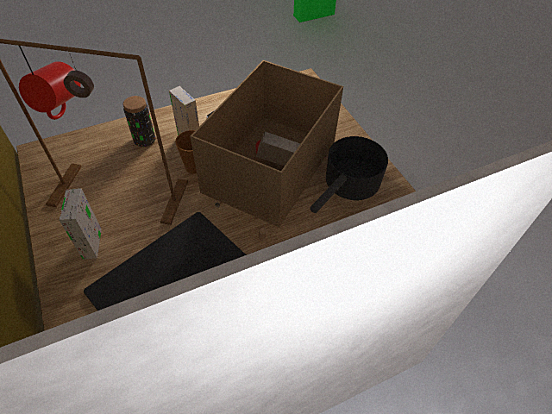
Question: Determine whether the jar located at (139, 121) is positioned at a distance of less than 0.7 m from the camera. Yes or no?
Answer: No.

Question: what is distance of the pot located at (355, 165) to the camera
Answer: 1.37 m.

Question: Estimate the camera's range to the block located at (276, 148).
Answer: 1.29 m.

Question: Checking: how far is the spot at pixel (284, 82) from my camera right now?
Answer: 1.35 m.

Question: For the spot at pixel (269, 160) and the spot at pixel (511, 201), whose distance to the camera is larger?
Answer: The spot at pixel (269, 160).

Question: What's the camera depth reading for the spot at pixel (149, 124)?
Answer: 1.36 m.

Question: The spot at pixel (163, 272) is how far from the camera?
Answer: 1.12 m.

Question: Could you estimate how far the spot at pixel (172, 263) is from the camera?
Answer: 1.13 m.

